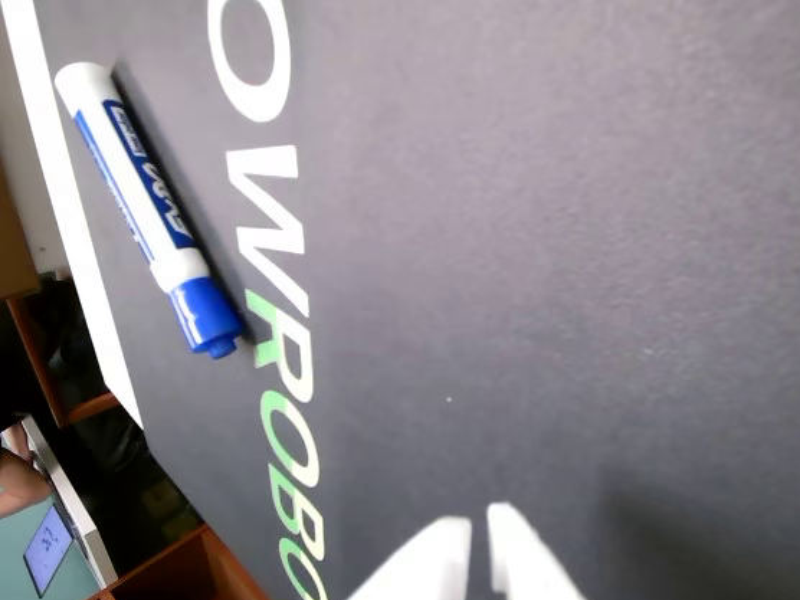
What's the physical length of the marker? ~4.7 inches.
